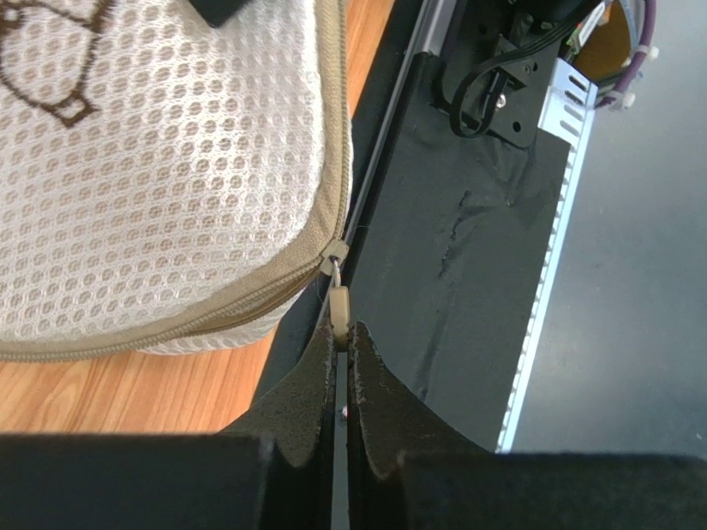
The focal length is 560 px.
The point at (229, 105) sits 13.2cm from the camera.
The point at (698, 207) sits 40.9cm from the camera.
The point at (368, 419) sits 8.4cm from the camera.
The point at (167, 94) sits 12.9cm from the camera.
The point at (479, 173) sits 31.2cm from the camera.
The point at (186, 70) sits 13.0cm from the camera.
